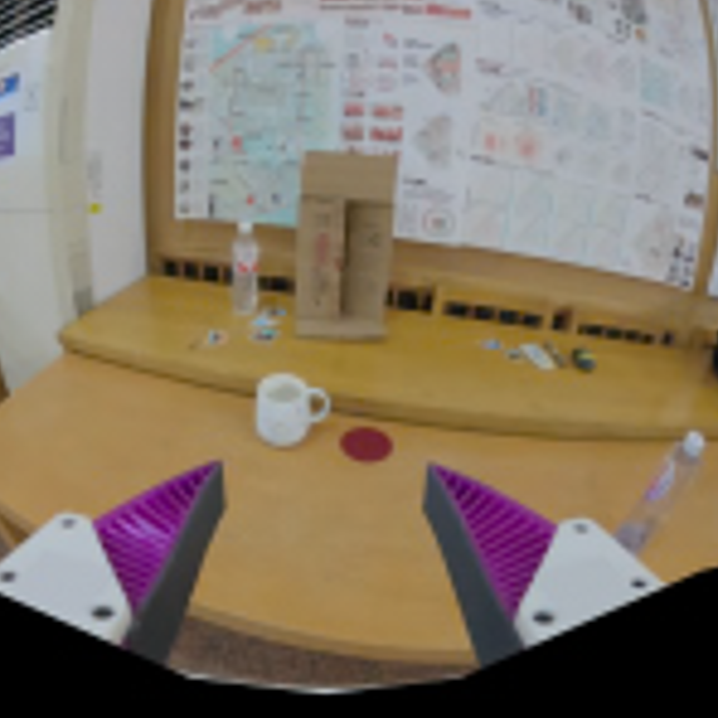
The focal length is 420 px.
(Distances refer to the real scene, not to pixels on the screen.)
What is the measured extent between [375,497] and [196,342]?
523 mm

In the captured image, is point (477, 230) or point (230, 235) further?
point (230, 235)

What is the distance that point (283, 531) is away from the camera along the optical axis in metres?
0.55

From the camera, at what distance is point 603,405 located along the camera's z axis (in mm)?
807

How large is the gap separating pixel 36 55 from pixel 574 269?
5.112ft

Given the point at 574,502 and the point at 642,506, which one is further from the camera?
the point at 574,502

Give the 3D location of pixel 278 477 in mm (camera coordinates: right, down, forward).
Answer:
(-121, 187, 637)

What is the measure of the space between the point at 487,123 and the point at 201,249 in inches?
36.13

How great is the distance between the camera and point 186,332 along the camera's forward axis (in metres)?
0.92

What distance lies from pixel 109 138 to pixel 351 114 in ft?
2.15

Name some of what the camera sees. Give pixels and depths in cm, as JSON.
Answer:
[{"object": "wooden table", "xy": [317, 497], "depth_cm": 61.5}]

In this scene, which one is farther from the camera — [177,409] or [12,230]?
[12,230]

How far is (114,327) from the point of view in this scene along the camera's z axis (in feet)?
2.91

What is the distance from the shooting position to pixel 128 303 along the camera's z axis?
3.329 ft

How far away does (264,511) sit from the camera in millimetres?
575

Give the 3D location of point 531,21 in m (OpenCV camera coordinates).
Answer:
(0.487, -0.862, 0.779)

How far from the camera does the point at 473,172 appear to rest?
3.294 ft

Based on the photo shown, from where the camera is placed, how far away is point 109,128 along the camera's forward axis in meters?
0.84
